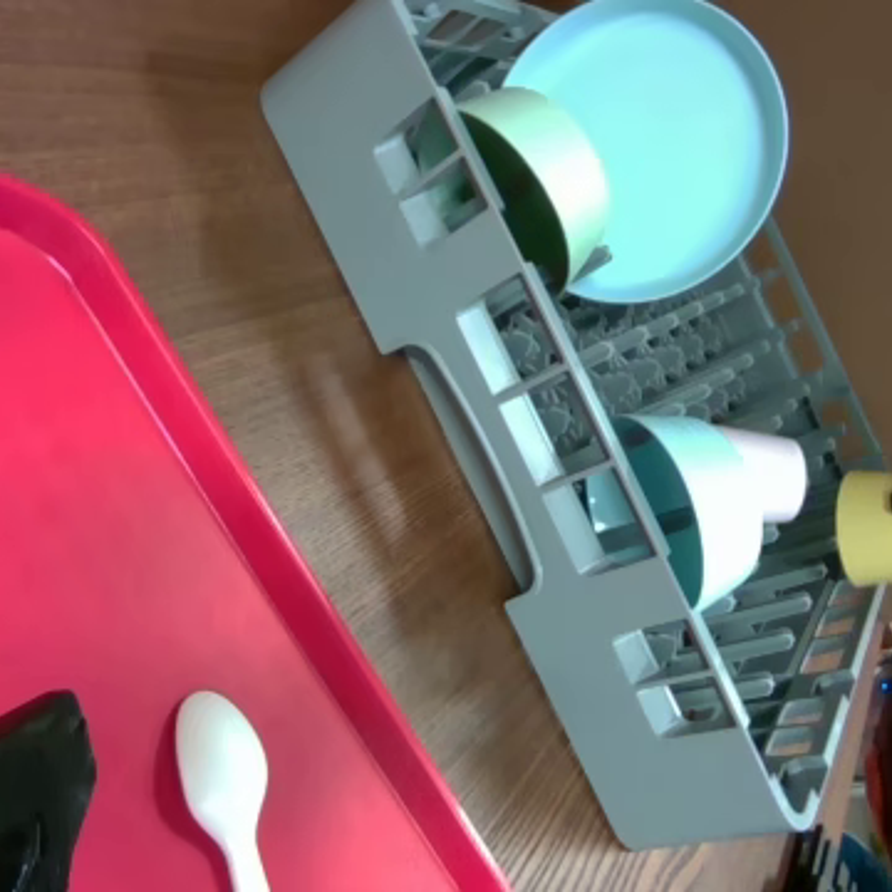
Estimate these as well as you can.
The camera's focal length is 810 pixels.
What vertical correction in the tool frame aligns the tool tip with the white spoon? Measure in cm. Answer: In the wrist view, the vertical jog that puts the tool tip in line with the white spoon is 15.1cm down.
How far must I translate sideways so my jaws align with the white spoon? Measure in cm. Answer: Laterally, the white spoon lies away from the gripper tips by 9.7cm left.
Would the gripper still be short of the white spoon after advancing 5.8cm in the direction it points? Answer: Yes.
